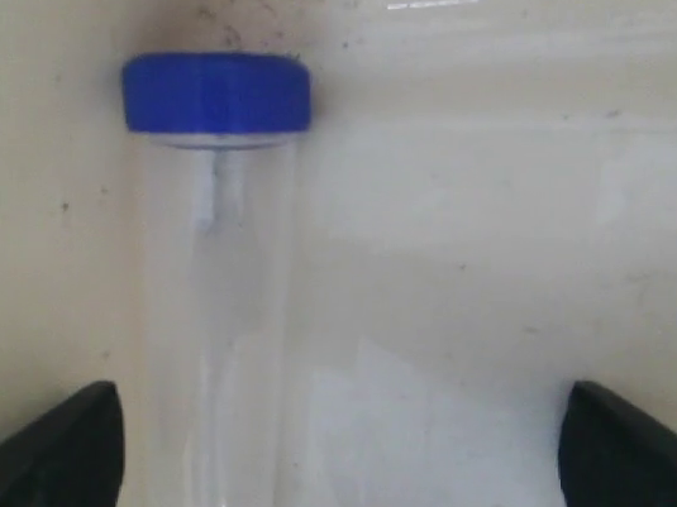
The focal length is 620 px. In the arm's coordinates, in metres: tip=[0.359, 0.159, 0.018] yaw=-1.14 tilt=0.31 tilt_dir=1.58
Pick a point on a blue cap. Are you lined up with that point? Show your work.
Blue cap: pixel (227, 94)
Where the gripper would land: (359, 405)
Error right in the picture ≈ -0.016 m
Error up in the picture ≈ 0.061 m
Picture right, in the arm's axes = (cos(yaw), sin(yaw)) = (cos(-1.14), sin(-1.14)) = (0.418, -0.909)
Picture up, in the arm's axes = (-sin(yaw), cos(yaw)) = (0.909, 0.418)
Move = error right × picture right + error up × picture up = -0.016 × (0.418, -0.909) + 0.061 × (0.909, 0.418) = (0.049, 0.040) m
New position = tip + move = (0.359, 0.159) + (0.049, 0.040) = (0.408, 0.199) m
Distance to move = √(0.049² + 0.040²) = 0.063 m
Lined up (within 0.02 m)? 0.063 ≥ 0.02, so no
